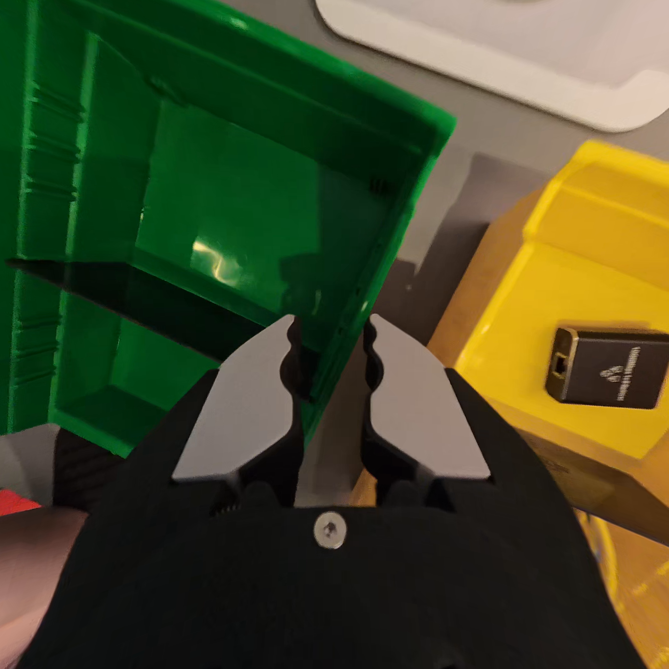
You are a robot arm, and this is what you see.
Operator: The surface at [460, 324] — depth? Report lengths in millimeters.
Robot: 147 mm
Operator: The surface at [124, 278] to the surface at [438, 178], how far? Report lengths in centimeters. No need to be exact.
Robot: 24 cm
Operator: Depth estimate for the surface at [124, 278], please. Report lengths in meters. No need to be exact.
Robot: 0.21 m
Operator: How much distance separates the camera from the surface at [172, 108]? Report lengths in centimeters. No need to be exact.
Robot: 21 cm
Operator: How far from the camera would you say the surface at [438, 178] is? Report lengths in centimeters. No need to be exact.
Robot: 19 cm
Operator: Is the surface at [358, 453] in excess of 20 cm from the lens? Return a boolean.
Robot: True
